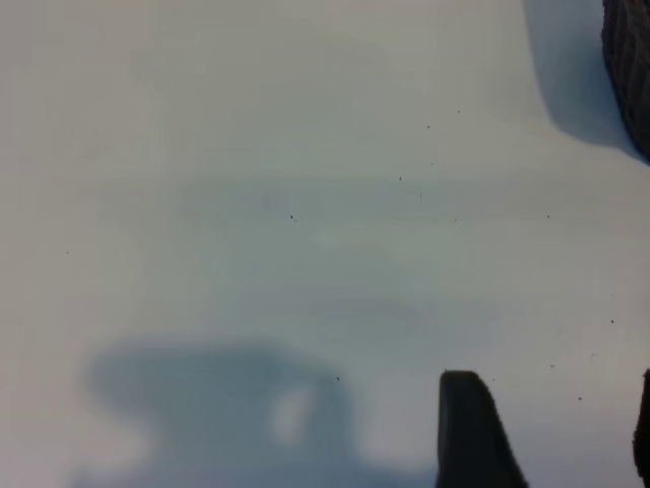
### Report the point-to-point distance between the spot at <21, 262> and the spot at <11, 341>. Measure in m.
Around 0.055 meters

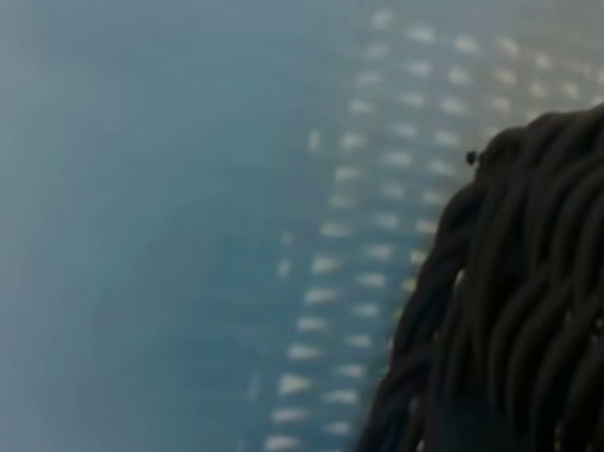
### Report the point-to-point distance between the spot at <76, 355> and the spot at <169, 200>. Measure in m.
Around 0.037 meters

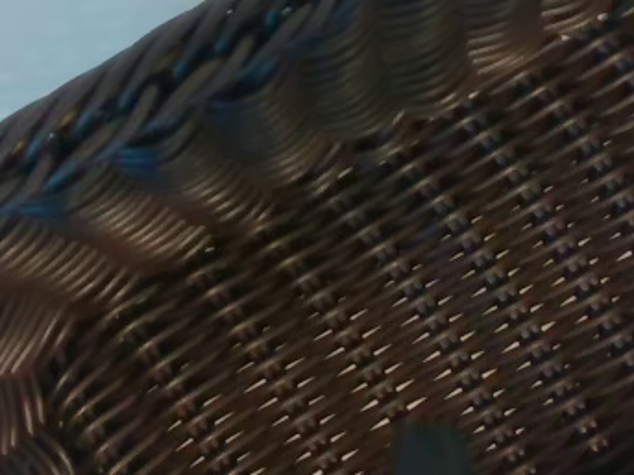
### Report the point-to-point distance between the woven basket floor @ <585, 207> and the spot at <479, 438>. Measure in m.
Around 0.077 meters

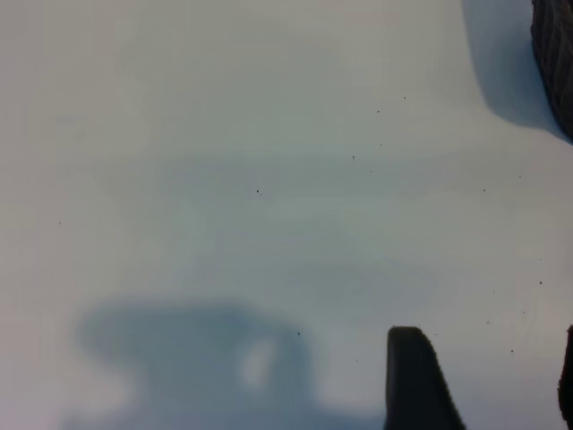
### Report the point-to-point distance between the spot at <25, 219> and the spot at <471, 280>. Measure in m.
Around 0.338 meters

